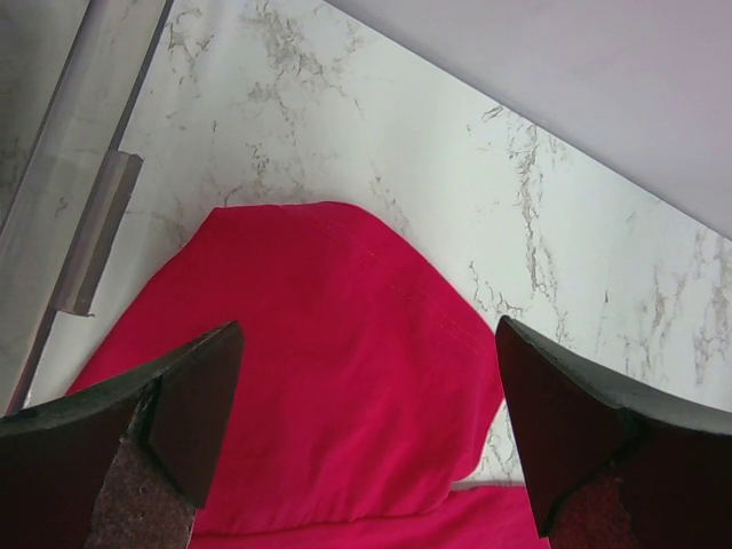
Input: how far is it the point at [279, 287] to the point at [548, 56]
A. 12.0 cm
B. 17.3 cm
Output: B
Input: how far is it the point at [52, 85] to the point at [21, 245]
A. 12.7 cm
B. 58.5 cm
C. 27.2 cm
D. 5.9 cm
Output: D
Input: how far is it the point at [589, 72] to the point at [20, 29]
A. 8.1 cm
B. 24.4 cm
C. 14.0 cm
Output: B
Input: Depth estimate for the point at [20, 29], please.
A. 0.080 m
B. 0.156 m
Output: B
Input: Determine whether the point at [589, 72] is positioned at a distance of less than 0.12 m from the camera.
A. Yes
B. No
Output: B
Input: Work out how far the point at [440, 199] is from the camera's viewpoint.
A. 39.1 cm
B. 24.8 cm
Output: B
